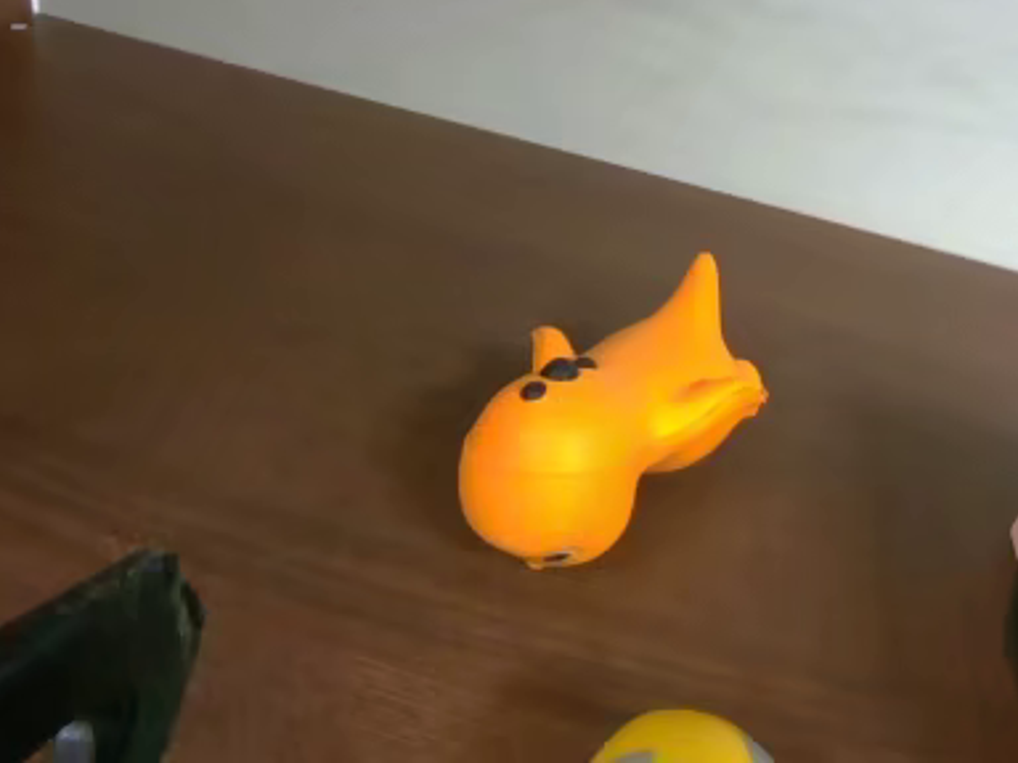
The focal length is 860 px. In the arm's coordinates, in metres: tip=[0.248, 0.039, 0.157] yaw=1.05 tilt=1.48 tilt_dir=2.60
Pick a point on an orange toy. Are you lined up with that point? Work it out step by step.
Orange toy: pixel (619, 414)
Spot straight below the gripper: below the picture
Offset right in the picture ≈ 0.027 m
Offset up in the picture ≈ 0.169 m
Picture right, in the arm's axes = (cos(yaw), sin(yaw)) = (cos(1.05), sin(1.05)) = (0.498, 0.867)
Picture up, in the arm's axes = (-sin(yaw), cos(yaw)) = (-0.867, 0.498)
Move = offset right × picture right + offset up × picture up = 0.027 × (0.498, 0.867) + 0.169 × (-0.867, 0.498) = (-0.133, 0.108) m
New position = tip + move = (0.248, 0.039) + (-0.133, 0.108) = (0.115, 0.147) m
Distance to move = √((-0.133)² + 0.108²) = 0.171 m
Lined up (within 0.02 m)? 0.171 ≥ 0.02, so no
